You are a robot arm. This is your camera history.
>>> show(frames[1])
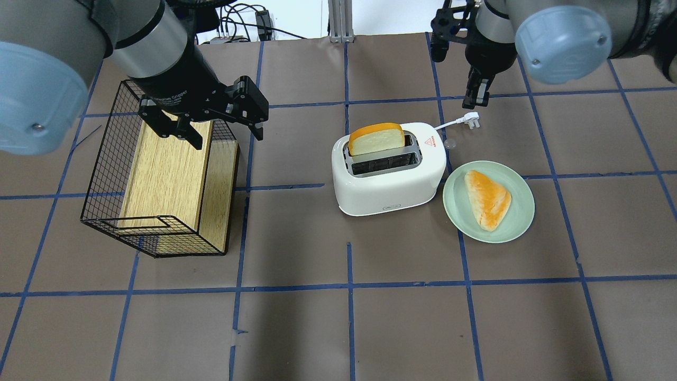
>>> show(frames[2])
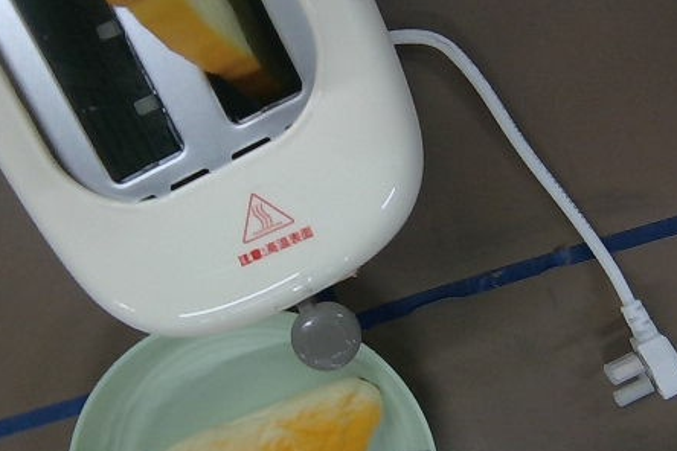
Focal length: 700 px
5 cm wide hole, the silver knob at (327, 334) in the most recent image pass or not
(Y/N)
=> Y
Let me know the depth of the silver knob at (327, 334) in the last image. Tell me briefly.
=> About 25 cm from the camera.
